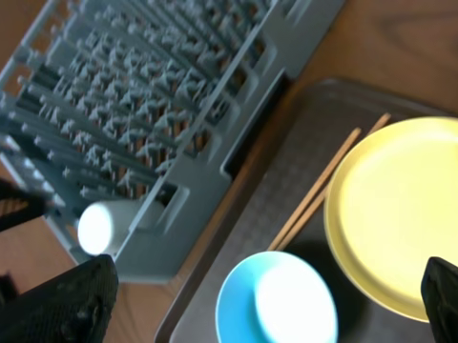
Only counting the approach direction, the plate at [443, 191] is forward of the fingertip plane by 188 millimeters.
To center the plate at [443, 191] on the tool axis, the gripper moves 168 millimeters to the right and 70 millimeters down.
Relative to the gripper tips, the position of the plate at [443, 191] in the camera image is higher.
